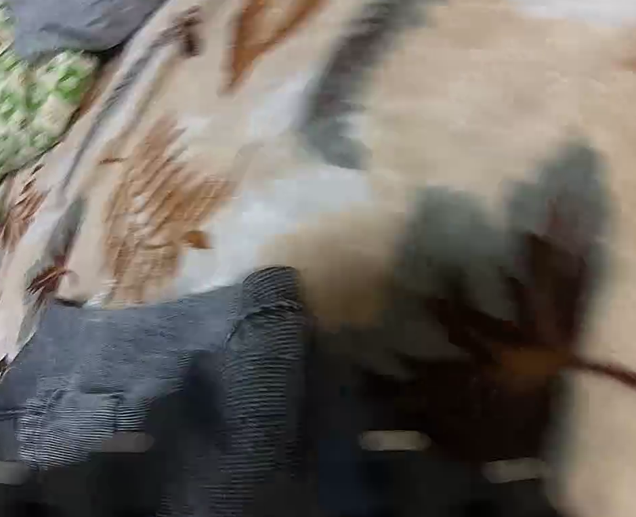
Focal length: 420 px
### What's the camera-distance offset of the surface at (x=59, y=50) beyond the surface at (x=287, y=165)? Reply in plain English.
The additional distance from the camera to the surface at (x=59, y=50), beyond the surface at (x=287, y=165), is 20.0 cm.

### What's the range from the camera to the surface at (x=314, y=185)? Reply in plain English.
Relative to the camera, the surface at (x=314, y=185) sits at a depth of 16.7 cm.

### In this image, is the surface at (x=347, y=135) over 23 cm away from the camera? Reply YES or NO.
NO

### Give the depth of the surface at (x=418, y=337) relative to the camera. Reply in plain English.
The picture puts the surface at (x=418, y=337) at a depth of 12.4 cm.

